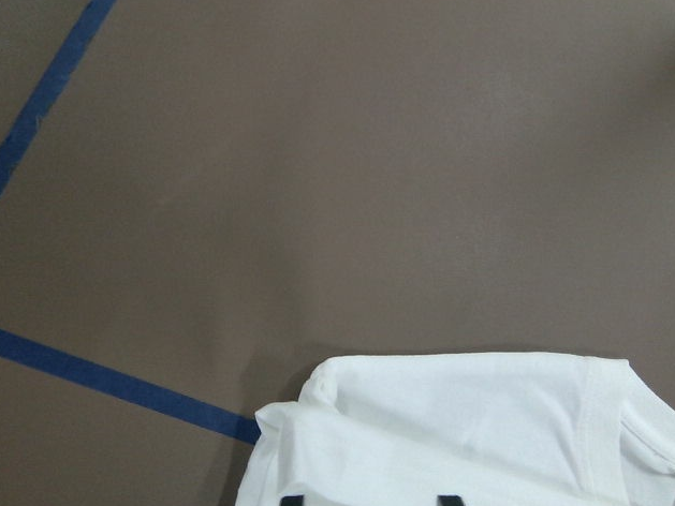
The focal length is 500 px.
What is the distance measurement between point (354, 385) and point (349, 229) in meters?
0.074

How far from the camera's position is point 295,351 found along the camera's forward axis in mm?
228

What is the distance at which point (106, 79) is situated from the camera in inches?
8.91

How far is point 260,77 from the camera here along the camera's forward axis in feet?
0.811

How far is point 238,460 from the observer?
0.213m

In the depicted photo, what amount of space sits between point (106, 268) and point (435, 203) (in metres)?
0.161

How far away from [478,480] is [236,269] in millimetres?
152

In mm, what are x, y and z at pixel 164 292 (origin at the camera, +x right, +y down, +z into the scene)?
(-75, 17, 217)

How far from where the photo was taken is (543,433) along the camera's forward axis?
0.253 meters

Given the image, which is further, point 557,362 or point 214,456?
point 557,362

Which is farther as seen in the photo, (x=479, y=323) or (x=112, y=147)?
(x=479, y=323)

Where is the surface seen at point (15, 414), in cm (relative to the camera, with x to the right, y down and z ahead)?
(-12.6, 6.3, 19.3)

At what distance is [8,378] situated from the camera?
195mm

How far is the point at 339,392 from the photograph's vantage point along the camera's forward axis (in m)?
0.226

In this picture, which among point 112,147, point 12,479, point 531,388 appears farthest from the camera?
point 531,388

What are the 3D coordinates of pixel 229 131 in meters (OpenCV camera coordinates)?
(-0.052, -0.058, 0.238)

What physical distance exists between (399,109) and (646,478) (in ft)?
0.785

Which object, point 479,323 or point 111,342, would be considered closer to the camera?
point 111,342

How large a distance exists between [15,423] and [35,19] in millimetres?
173

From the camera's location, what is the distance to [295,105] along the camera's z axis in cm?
25.0

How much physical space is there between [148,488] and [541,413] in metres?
0.188

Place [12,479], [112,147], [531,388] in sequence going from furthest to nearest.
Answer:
[531,388] > [112,147] > [12,479]

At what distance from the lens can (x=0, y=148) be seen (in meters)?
0.208
